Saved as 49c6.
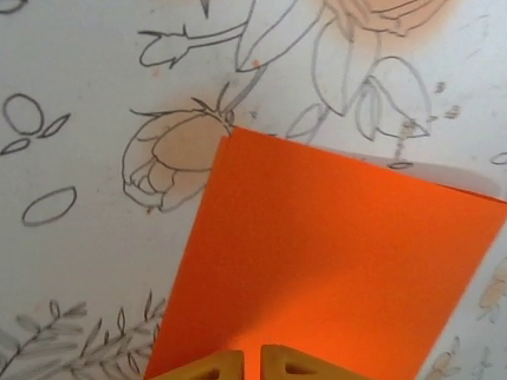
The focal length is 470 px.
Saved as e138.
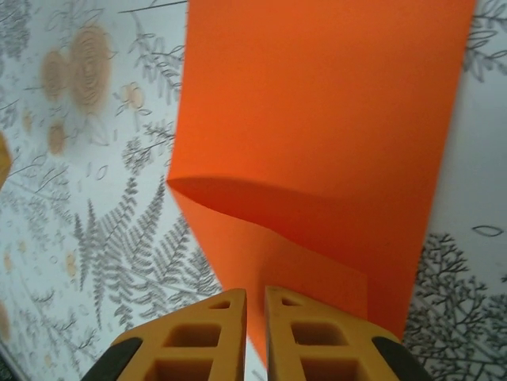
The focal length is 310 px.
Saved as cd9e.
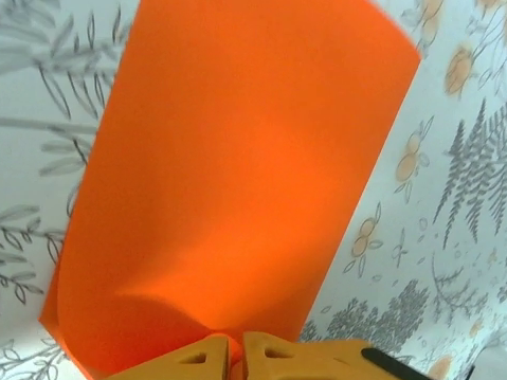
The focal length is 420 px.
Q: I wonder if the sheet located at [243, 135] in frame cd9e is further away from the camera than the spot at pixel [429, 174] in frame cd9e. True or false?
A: false
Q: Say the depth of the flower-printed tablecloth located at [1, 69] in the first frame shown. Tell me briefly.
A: I'd say 0.057 meters.
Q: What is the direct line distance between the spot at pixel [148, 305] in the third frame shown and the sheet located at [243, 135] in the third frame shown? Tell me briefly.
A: About 0.051 meters apart.
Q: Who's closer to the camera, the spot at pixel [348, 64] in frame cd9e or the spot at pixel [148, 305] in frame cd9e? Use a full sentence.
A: It looks like the spot at pixel [148, 305] in frame cd9e is nearer.
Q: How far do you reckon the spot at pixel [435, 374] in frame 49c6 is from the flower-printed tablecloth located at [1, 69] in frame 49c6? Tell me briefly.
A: I'd say 0.165 meters.
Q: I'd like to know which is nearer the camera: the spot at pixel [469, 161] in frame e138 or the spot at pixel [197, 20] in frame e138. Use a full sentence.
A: The spot at pixel [469, 161] in frame e138 is closer to the camera.
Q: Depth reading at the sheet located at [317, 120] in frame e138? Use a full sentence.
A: The sheet located at [317, 120] in frame e138 sits about 0.095 meters away.
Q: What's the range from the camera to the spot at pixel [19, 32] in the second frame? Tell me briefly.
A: 0.214 meters.
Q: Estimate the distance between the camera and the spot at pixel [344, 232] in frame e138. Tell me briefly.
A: About 0.093 meters.
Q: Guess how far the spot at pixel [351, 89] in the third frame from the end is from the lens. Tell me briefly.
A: Approximately 0.089 meters.
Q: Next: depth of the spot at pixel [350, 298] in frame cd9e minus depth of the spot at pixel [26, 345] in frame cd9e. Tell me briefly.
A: About 0.088 meters further away.
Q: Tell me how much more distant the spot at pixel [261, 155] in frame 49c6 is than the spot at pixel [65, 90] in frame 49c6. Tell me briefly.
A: 0.022 meters behind.
